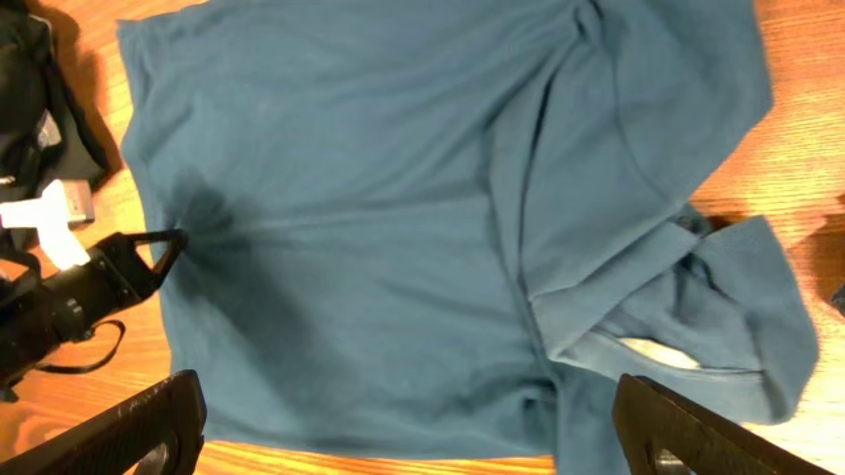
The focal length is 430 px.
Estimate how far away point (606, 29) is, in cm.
31.0
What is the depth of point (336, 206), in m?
0.409
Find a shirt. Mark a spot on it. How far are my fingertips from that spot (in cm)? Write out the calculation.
Where the fingertips would meet: pixel (417, 393), depth ≈ 9.5 cm
Shirt: pixel (395, 198), depth ≈ 38.7 cm
Forward = object depth − fingertip depth = 38.7 − 9.5 = 29.2 cm
Right of the fingertips ≈ -2.0 cm
Down from the fingertips ≈ -6.9 cm
Straight-line distance = √(forward² + right² + down²) = √(29.2² + (-2.0)² + (-6.9)²) = 30.1 cm
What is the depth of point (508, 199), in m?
0.349
